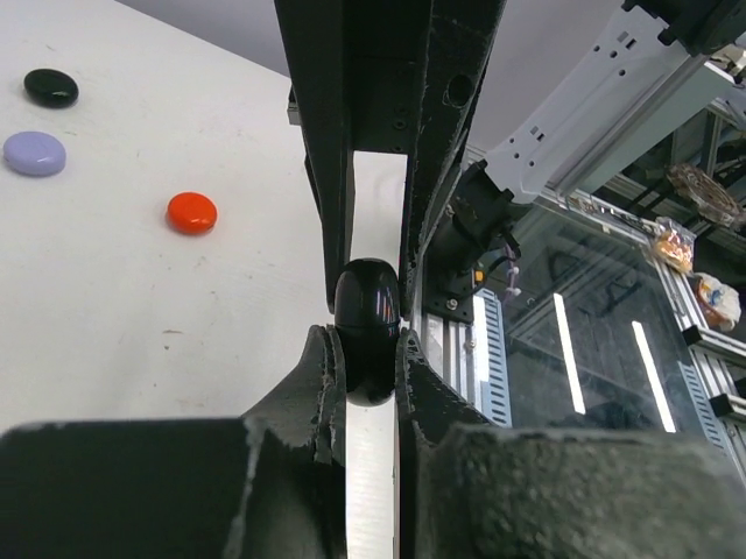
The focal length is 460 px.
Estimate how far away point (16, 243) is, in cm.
39.5
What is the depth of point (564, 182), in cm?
85.2
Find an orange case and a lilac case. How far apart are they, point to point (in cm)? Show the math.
Orange case: at (192, 212), depth ~ 46.8 cm
Lilac case: at (34, 153), depth ~ 43.3 cm
Difference across the image ~ 14.9 cm
Depth difference = 46.8 - 43.3 = 3.5 cm
Straight-line distance = sqrt(difference across the image**2 + depth difference**2) = sqrt(14.9**2 + 3.5**2) = 15.3 cm
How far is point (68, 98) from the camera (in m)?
0.499
